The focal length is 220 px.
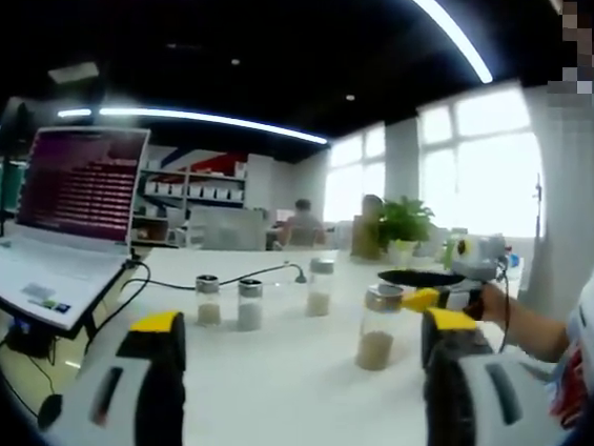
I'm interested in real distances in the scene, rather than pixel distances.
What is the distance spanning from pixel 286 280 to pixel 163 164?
5.273 metres

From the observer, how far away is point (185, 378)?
201 millimetres

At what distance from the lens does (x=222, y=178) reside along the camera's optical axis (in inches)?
196.72

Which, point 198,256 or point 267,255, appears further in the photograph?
point 267,255

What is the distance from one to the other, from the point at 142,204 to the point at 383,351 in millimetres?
5536

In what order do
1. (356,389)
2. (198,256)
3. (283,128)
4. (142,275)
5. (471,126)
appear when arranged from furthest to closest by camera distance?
1. (283,128)
2. (471,126)
3. (198,256)
4. (142,275)
5. (356,389)

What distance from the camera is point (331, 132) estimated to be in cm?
439.6

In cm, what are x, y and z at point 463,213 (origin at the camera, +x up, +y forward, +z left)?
(10.3, 201.4, -192.5)

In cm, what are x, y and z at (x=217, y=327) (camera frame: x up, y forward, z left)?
(-19.5, 35.8, 15.0)

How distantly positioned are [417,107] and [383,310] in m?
3.340

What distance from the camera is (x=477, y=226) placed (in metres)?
1.825

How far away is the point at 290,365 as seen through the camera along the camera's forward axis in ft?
0.886

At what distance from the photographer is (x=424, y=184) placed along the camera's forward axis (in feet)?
8.400

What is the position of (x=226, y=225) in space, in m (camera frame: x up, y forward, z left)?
(-0.022, 1.664, 0.554)

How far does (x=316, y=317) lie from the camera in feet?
1.471

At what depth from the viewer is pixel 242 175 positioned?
17.270 ft

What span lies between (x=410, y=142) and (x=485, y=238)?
3101mm

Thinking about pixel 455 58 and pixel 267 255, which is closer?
pixel 267 255

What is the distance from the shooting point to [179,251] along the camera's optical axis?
0.995 metres

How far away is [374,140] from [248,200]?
3281mm

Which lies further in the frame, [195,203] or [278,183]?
[278,183]

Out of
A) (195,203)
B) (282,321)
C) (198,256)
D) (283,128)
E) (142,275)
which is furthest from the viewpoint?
(195,203)

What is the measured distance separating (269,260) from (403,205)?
0.766 metres
